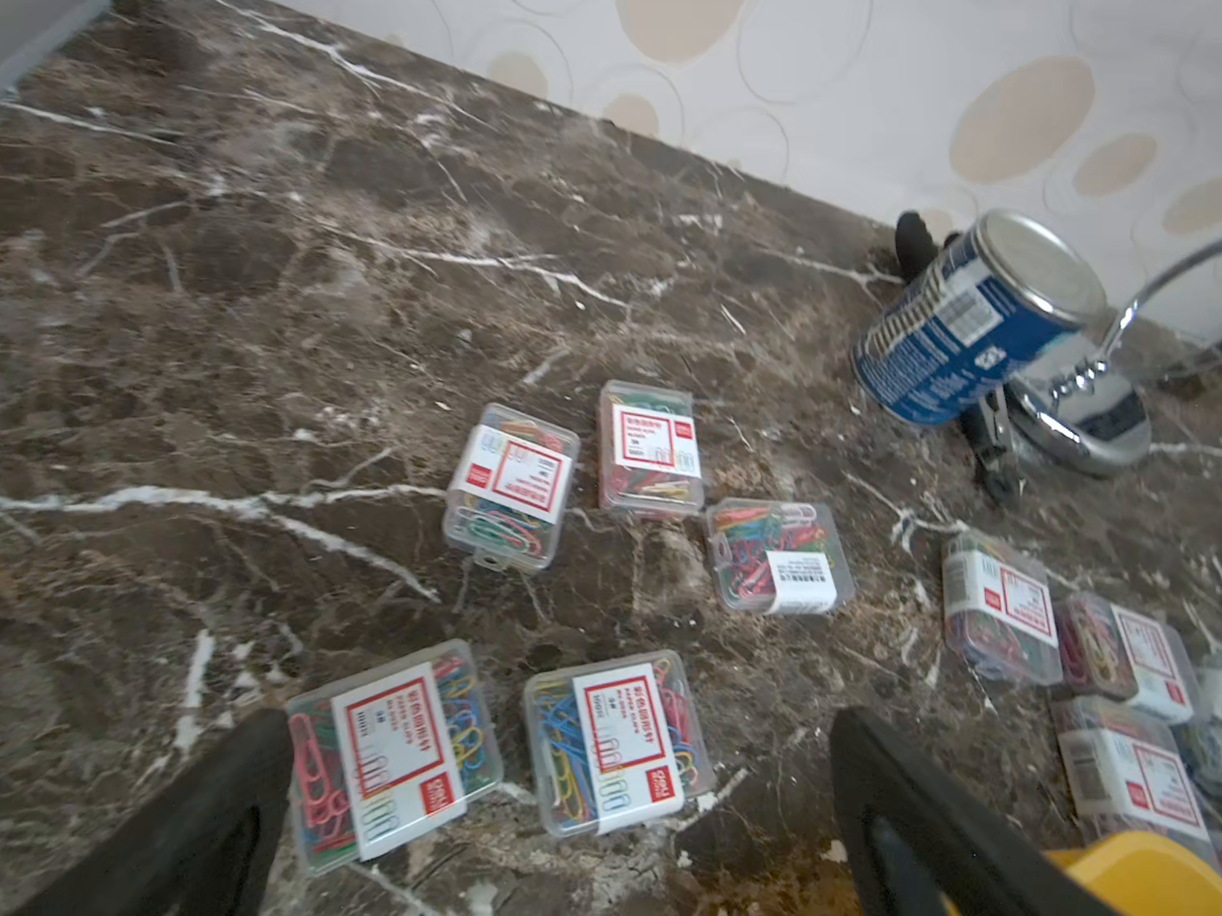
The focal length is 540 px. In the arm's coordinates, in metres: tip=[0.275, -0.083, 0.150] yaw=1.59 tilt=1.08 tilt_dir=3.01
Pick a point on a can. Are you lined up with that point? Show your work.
Can: pixel (1010, 288)
Where the gripper would land if it went straight down: (463, 779)
Gap right in the image: about 0.278 m
Gap up in the image: about 0.225 m
Image right, in the arm's axes = (cos(yaw), sin(yaw)) = (cos(1.59), sin(1.59)) = (-0.019, 1.000)
Image up, in the arm's axes = (-sin(yaw), cos(yaw)) = (-1.000, -0.019)
Move = gap right * image right + gap up * image up = 0.278 * (-0.019, 1.000) + 0.225 * (-1.000, -0.019) = (-0.230, 0.274) m
New position = tip + move = (0.275, -0.083) + (-0.230, 0.274) = (0.045, 0.191) m
Length of the move = sqrt((-0.230)^2 + 0.274^2) = 0.358 m
Lined up (within 0.02 m)? 0.358 >= 0.02, so no
